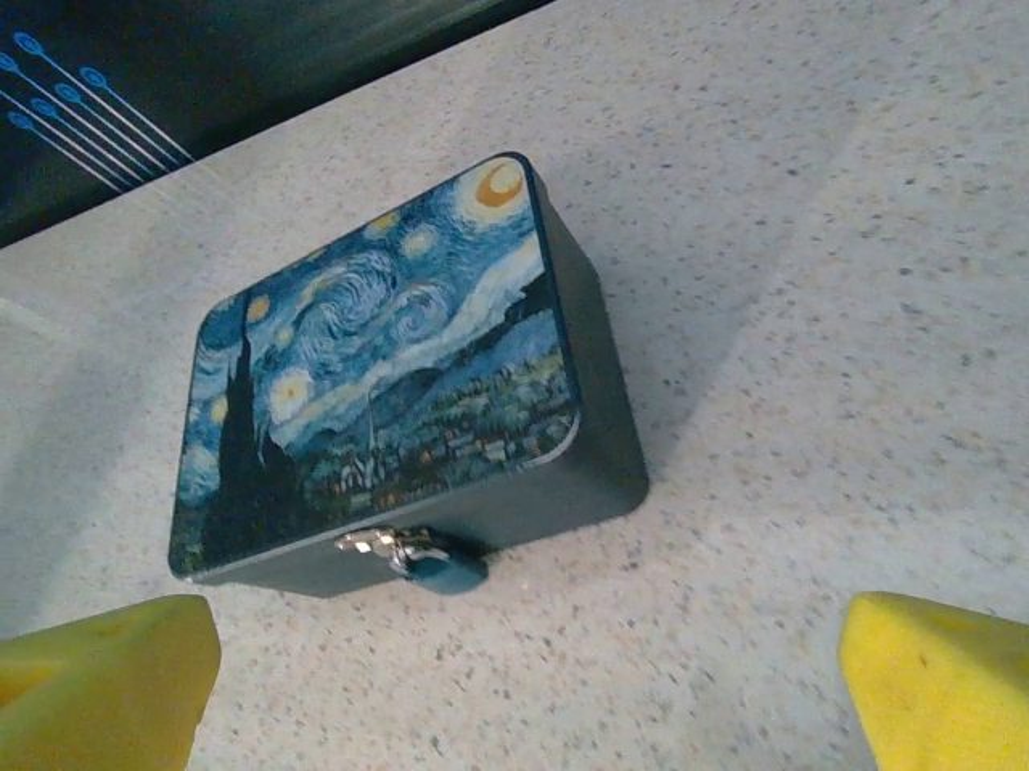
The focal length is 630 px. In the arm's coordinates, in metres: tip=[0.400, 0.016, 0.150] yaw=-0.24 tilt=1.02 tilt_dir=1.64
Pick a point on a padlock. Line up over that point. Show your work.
Padlock: at (438, 564)
Spot straight below the gripper: (716, 679)
Offset right in the image: about -0.093 m
Offset up in the image: about 0.042 m
Image right, in the arm's axes = (cos(yaw), sin(yaw)) = (cos(-0.24), sin(-0.24)) = (0.971, -0.238)
Image up, in the arm's axes = (-sin(yaw), cos(yaw)) = (0.238, 0.971)
Move = offset right * image right + offset up * image up = -0.093 * (0.971, -0.238) + 0.042 * (0.238, 0.971) = (-0.080, 0.063) m
Target = tip + move = (0.400, 0.016) + (-0.080, 0.063) = (0.320, 0.079) m
Distance to move = sqrt((-0.080)^2 + 0.063^2) = 0.102 m
Already lined up (within 0.02 m)? 0.102 >= 0.02, so no
